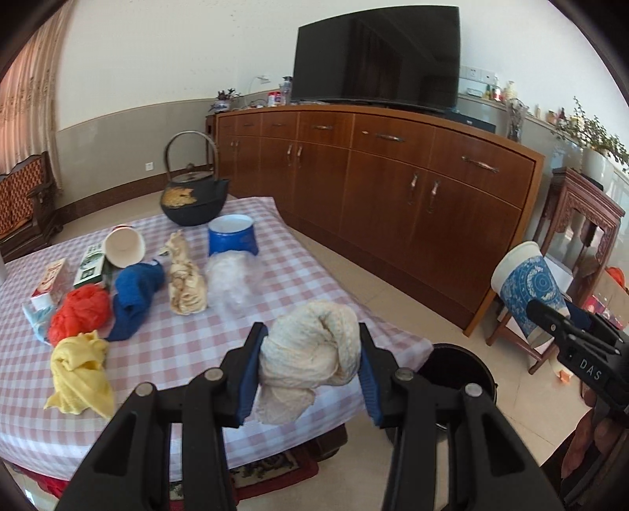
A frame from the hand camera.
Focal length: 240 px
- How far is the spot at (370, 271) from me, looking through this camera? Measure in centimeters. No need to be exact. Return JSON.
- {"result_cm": 115}
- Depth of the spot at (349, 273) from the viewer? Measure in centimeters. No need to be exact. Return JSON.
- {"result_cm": 115}
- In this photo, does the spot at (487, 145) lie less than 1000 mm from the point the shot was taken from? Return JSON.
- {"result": true}
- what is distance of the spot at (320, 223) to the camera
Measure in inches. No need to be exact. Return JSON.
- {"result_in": 51}
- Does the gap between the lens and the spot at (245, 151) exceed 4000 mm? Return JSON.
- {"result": false}
